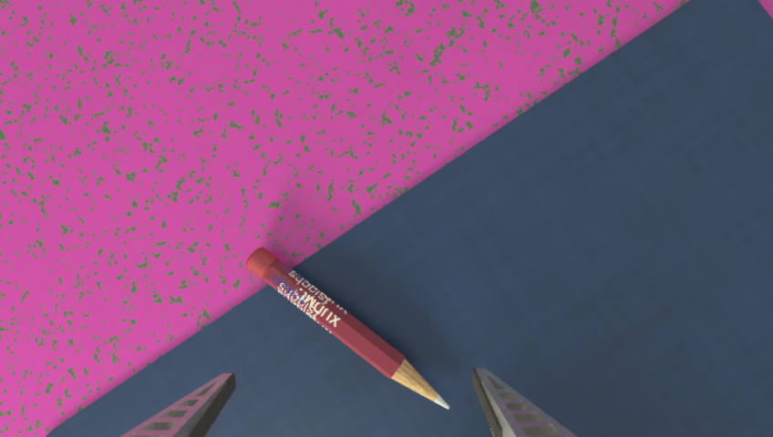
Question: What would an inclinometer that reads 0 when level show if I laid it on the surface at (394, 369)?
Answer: Roughly 3°.

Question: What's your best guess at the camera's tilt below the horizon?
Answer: Roughly 83°.

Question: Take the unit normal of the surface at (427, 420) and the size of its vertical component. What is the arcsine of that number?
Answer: Roughly 90°.

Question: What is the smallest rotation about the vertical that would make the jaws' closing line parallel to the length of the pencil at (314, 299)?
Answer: Roughly 38°.

